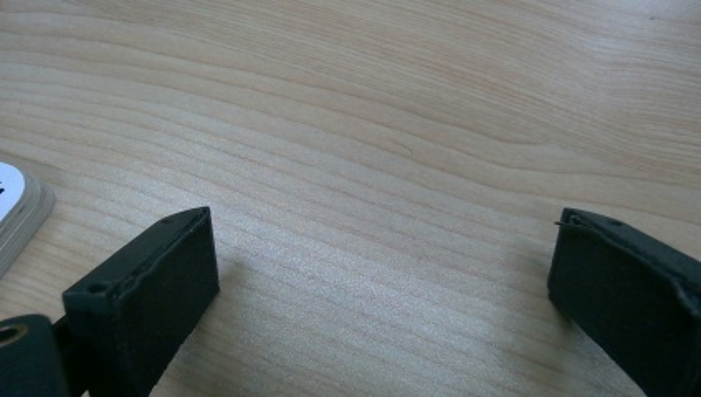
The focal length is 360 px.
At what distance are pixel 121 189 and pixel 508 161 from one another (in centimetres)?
12.2

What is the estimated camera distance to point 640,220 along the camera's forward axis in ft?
0.346

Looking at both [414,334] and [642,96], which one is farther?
[642,96]

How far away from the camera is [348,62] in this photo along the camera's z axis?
0.135 metres

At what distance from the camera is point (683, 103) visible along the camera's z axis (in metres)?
0.125

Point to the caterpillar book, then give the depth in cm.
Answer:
(17, 215), 9.8 cm

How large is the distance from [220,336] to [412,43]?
0.121 metres

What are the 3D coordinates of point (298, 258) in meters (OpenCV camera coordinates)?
(-0.014, 0.017, 0.101)

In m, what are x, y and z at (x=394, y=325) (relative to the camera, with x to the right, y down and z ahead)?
(0.011, 0.033, 0.093)

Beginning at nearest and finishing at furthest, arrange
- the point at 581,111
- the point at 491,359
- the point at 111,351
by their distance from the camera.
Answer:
the point at 111,351
the point at 491,359
the point at 581,111

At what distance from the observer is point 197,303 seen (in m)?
0.077

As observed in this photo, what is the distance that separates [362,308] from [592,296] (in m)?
0.052

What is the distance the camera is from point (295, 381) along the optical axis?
0.286 feet

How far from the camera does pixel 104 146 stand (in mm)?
119

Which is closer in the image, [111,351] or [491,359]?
[111,351]

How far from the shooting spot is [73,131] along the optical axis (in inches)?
4.79

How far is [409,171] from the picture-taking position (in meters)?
0.114

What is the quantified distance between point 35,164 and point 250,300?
0.284ft
